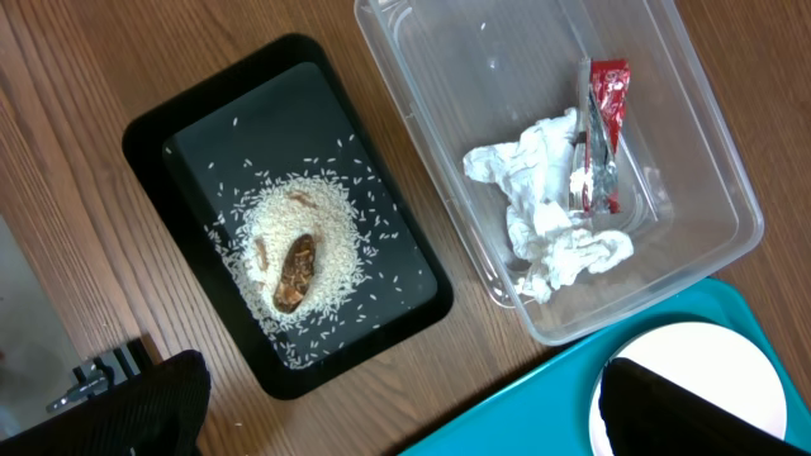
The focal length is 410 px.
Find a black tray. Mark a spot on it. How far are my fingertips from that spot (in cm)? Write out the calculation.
Where the fingertips would meet: at (402, 375), depth ~ 9.5 cm
Black tray: at (276, 93), depth ~ 36.8 cm
Forward = object depth - fingertip depth = 36.8 - 9.5 = 27.3 cm
Right of the fingertips ~ -11.6 cm
Down from the fingertips ~ -15.6 cm
Total distance = sqrt(forward**2 + right**2 + down**2) = sqrt(27.3**2 + (-11.6)**2 + (-15.6)**2) = 33.5 cm
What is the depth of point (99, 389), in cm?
37.1
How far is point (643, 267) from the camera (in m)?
0.39
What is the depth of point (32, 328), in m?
0.38
